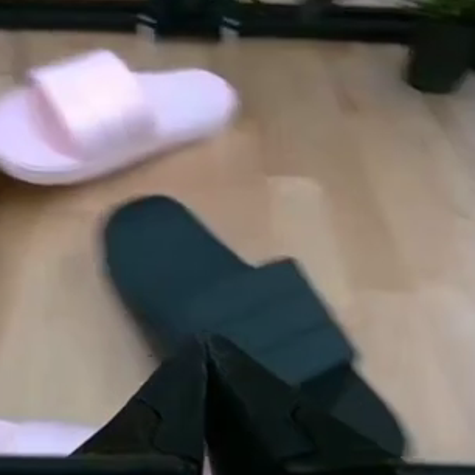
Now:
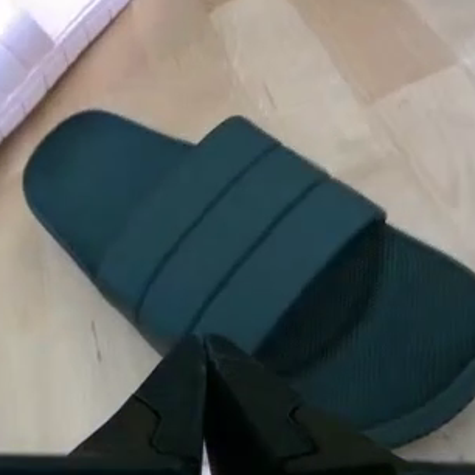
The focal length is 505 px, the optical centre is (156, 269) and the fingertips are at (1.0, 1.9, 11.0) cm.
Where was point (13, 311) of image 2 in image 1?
[45, 308]
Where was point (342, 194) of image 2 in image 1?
[338, 337]
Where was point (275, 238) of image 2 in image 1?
[292, 346]
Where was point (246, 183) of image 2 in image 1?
[278, 307]
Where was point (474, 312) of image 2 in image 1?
[392, 440]
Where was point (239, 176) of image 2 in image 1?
[275, 300]
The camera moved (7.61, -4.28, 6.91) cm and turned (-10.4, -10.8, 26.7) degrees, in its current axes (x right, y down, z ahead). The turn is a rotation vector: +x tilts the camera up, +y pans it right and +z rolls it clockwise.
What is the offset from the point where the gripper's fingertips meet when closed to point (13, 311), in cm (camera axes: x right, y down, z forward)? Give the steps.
Match in image 1: (45, 308)
Lens distortion: small
With the camera's turn undone = (45, 308) rotated by (10.4, 10.8, -26.7) degrees = (147, 242)
Parallax in x = 147 - 13 = 134 px
Pixels from centre = 147 - 156 = -9 px
Depth = (focal length · move right - pixels from centre · move ahead) / parallax = (505 · 7.61 - (-9) · 6.91) / 134 = (3843.05 - (-62.19)) / 134 = 3905.24 / 134 = 29.1 cm
Right of the camera = (x - centre x) · depth / focal length = (13 - 156) · 29.1 / 505 = -8.2 cm
Down from the camera = (y - centre y) · depth / focal length = (311 - 269) · 29.1 / 505 = 2.4 cm
Offset = (right, down, depth) - fingertips = (-8.2, 2.4, 29.1) - (1.0, 1.9, 11.0) = (-9.2, 0.5, 18.1) cm
Would the fingertips close on that exact spot? no
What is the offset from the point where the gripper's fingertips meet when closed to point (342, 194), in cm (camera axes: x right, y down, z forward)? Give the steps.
Match in image 1: (338, 337)
Lens distortion: small
With the camera's turn undone = (338, 337) rotated by (10.4, 10.8, -26.7) degrees = (444, 128)
Parallax in x = 444 - 342 = 102 px
Pixels from centre = 444 - 156 = 288 px
Depth = (focal length · move right - pixels from centre · move ahead) / parallax = (505 · 7.61 - 288 · 6.91) / 102 = (3843.05 - 1990.08) / 102 = 1852.97 / 102 = 18.2 cm
Right of the camera = (x - centre x) · depth / focal length = (342 - 156) · 18.2 / 505 = 6.7 cm
Down from the camera = (y - centre y) · depth / focal length = (194 - 269) · 18.2 / 505 = -2.7 cm
Offset = (right, down, depth) - fingertips = (6.7, -2.7, 18.2) - (1.0, 1.9, 11.0) = (5.7, -4.6, 7.2) cm
Would the fingertips close on that exact spot? no
